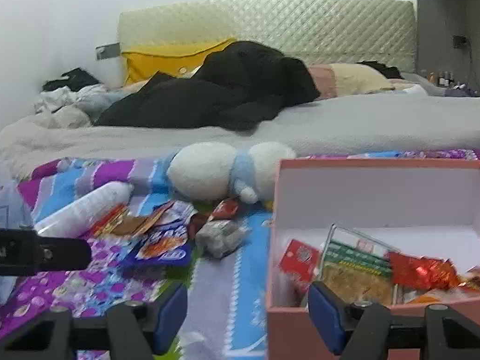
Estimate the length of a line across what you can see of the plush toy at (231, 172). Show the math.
Physical size ≈ 8.8 cm
Edges: (231, 145), (231, 194)
Apparent size = 194 − 145 = 49 px
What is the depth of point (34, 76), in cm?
162.9
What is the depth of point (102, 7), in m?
1.79
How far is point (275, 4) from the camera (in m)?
1.75
